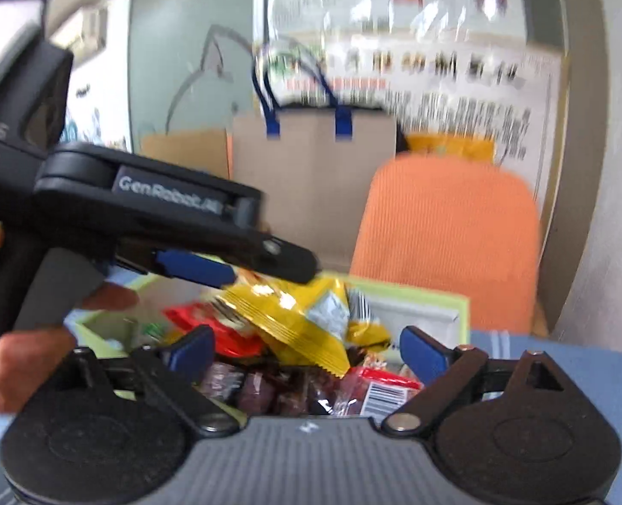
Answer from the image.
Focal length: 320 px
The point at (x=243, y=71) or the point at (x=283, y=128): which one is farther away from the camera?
the point at (x=243, y=71)
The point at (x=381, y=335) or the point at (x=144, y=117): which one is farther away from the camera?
the point at (x=144, y=117)
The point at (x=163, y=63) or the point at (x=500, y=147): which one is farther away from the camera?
the point at (x=163, y=63)
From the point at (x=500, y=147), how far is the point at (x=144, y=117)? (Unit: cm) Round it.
150 centimeters
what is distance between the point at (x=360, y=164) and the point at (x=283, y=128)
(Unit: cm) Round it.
21 centimeters
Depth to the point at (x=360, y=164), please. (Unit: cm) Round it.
71 centimeters
